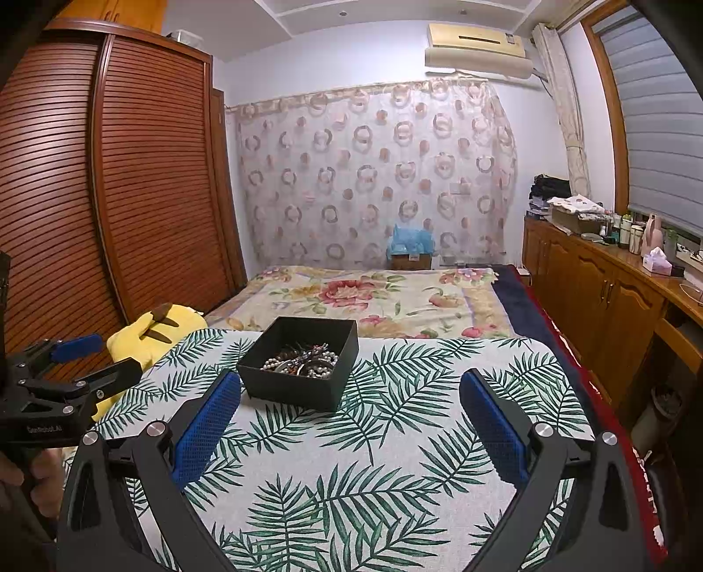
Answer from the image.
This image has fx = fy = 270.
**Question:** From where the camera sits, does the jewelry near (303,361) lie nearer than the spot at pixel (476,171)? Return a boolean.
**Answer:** true

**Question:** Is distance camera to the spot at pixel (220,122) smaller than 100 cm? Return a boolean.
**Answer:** false

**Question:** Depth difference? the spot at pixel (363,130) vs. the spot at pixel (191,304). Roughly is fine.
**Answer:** 71 cm

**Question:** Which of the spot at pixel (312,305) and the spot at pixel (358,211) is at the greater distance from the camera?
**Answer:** the spot at pixel (358,211)

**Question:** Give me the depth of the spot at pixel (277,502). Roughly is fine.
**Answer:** 19 cm

